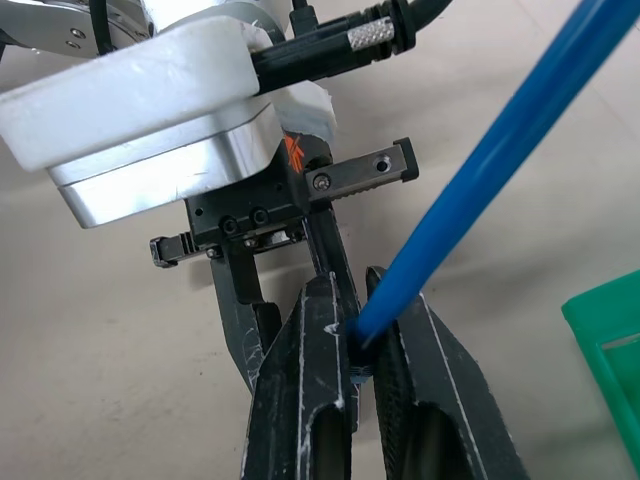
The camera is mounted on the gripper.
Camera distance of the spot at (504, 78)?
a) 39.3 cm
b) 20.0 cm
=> b
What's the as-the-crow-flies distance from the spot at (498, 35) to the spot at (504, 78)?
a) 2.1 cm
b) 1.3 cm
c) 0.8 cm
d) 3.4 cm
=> d
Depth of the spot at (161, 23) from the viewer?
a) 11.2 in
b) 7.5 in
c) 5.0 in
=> c
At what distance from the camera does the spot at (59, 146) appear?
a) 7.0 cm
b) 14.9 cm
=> a
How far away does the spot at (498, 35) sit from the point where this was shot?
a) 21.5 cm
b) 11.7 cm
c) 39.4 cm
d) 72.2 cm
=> a
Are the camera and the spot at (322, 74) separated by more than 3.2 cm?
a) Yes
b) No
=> a
